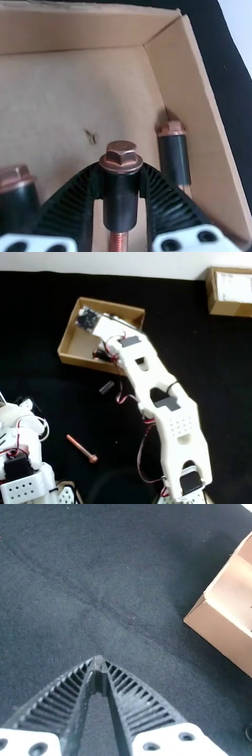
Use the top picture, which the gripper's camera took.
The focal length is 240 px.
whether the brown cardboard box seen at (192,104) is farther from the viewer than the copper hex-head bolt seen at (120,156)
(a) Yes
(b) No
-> a
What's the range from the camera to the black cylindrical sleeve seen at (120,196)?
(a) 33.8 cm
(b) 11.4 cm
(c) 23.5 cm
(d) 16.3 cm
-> b
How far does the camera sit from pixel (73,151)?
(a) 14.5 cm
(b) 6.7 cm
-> a
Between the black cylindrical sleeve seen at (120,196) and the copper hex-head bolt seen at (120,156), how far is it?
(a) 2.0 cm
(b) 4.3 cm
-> a
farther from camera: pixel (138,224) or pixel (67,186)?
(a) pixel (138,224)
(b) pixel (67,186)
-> a
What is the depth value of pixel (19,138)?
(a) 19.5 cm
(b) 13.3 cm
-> b
